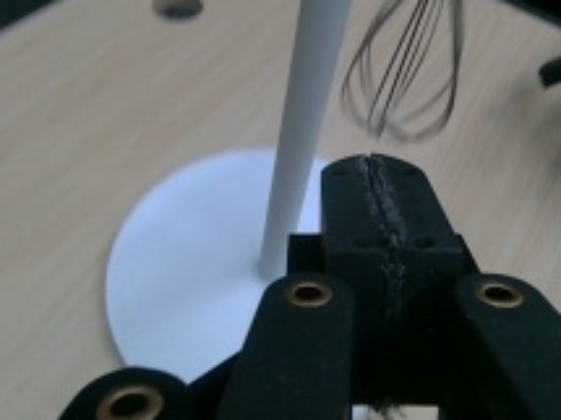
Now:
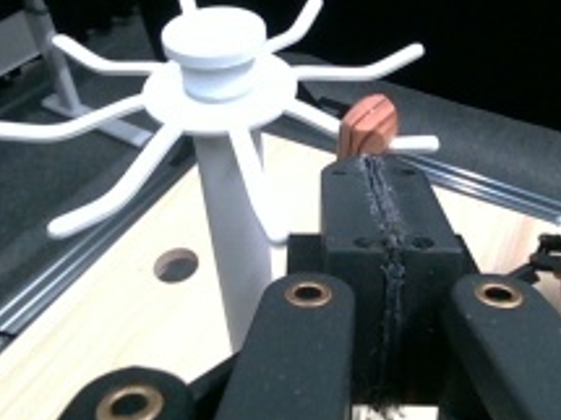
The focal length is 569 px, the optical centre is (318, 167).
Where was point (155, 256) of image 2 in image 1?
out of view
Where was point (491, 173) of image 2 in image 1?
hidden
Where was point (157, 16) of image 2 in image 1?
out of view
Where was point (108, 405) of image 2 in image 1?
on the gripper
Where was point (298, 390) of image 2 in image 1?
on the gripper
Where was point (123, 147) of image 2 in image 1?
out of view
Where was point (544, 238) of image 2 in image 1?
out of view
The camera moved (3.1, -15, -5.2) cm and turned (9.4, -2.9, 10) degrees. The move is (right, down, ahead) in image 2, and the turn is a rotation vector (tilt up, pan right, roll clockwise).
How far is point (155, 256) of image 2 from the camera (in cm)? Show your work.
In image 1: out of view, so can't triangulate
Depth by eye ≈ 64.0 cm
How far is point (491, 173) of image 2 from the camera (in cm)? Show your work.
In image 1: hidden, so can't triangulate
Depth by eye ≈ 162.7 cm
